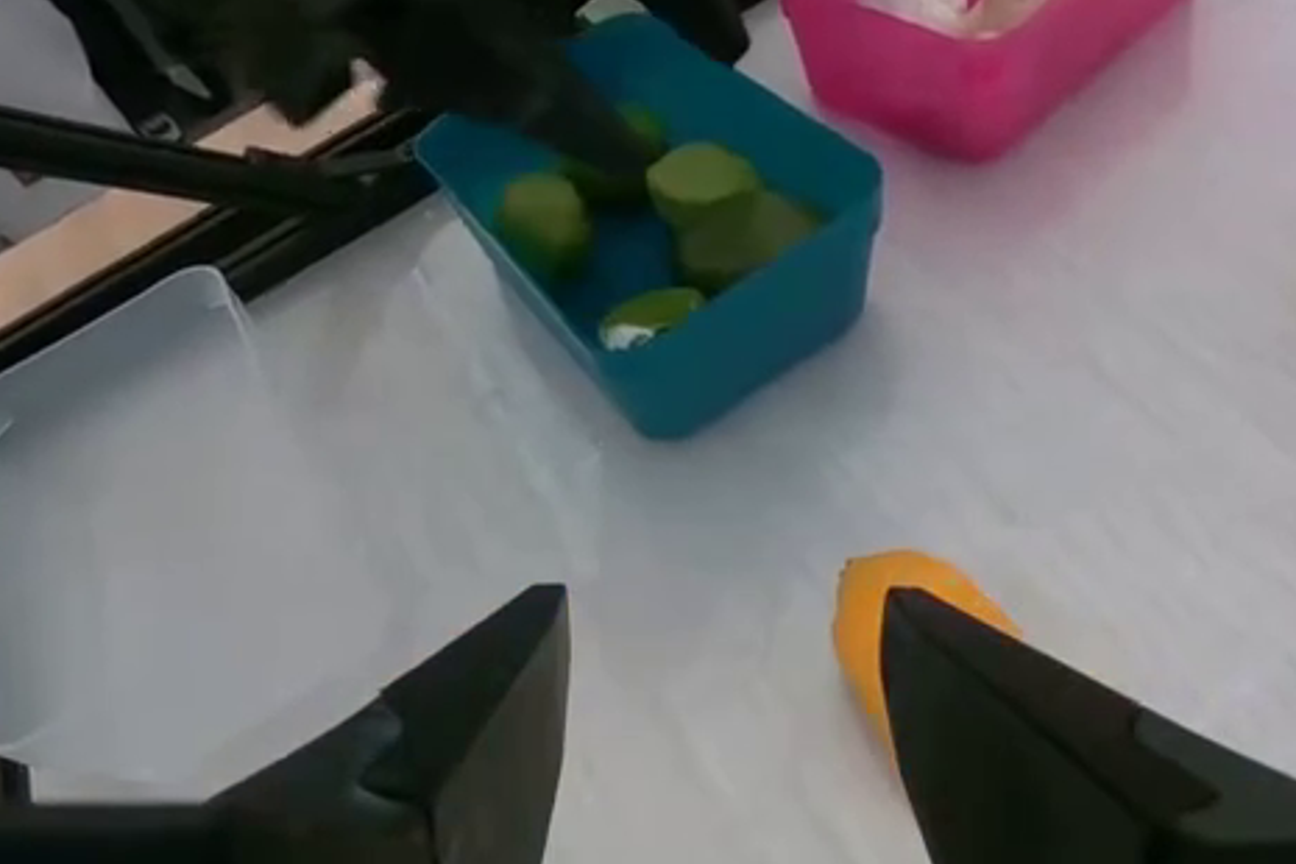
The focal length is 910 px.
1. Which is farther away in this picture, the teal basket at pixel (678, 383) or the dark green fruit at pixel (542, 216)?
The dark green fruit.
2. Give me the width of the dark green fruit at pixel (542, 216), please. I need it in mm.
I'd put it at 49 millimeters.
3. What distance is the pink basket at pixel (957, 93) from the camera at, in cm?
Its depth is about 36.8 centimeters.
